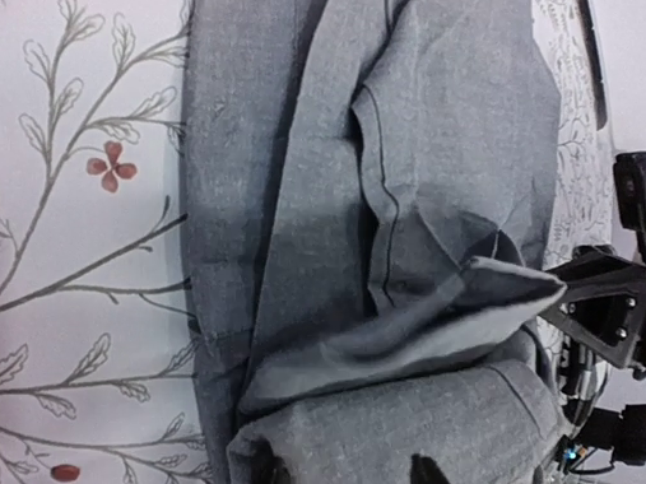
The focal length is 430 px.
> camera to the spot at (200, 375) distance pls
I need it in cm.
The spot at (200, 375) sits about 11.4 centimeters away.
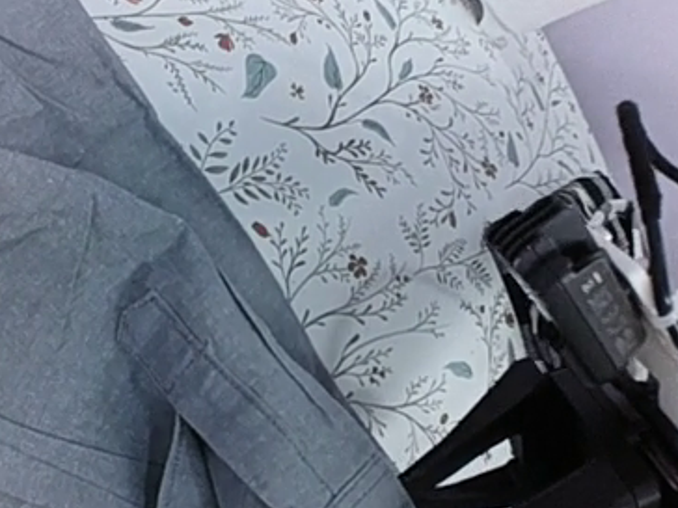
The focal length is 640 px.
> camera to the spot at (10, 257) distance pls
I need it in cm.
The spot at (10, 257) sits about 19.4 centimeters away.
